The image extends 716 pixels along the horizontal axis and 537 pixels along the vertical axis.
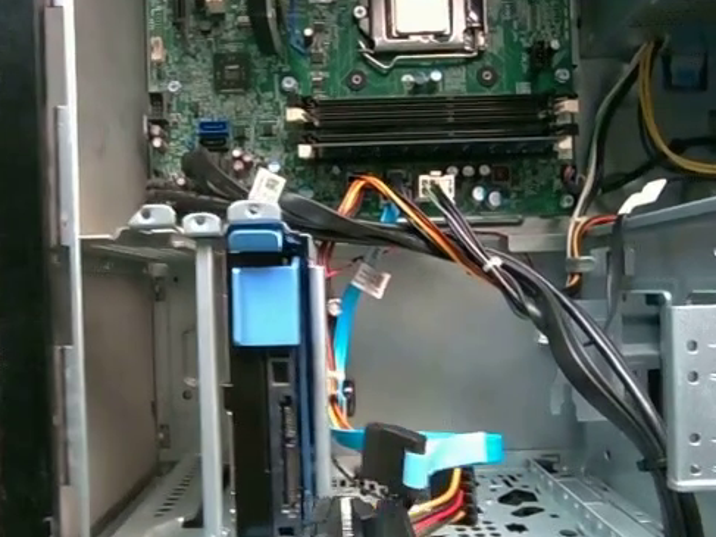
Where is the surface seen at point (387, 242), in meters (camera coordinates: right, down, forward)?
(0.014, -0.012, 0.281)

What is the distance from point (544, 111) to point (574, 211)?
59mm

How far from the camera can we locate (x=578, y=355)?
238 millimetres

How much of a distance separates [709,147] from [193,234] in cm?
31.5

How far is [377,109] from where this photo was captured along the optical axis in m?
0.33

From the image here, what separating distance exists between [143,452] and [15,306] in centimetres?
15.1

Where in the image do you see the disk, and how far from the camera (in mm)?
(275, 443), 194 mm

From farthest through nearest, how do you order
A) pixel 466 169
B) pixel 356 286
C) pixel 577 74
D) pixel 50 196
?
pixel 577 74
pixel 466 169
pixel 356 286
pixel 50 196

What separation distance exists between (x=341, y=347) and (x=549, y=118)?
176 millimetres

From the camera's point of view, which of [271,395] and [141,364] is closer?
[271,395]

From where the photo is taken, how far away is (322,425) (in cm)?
20.1

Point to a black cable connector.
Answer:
[387,446]

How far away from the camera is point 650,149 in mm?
319

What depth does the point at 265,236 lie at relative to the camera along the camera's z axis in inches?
7.38

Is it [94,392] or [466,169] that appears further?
[466,169]

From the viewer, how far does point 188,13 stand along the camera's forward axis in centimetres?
33.4

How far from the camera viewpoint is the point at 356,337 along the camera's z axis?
35.2cm

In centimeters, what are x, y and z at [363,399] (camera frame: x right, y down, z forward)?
(0.3, 7.9, 35.0)

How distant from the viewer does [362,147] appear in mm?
311
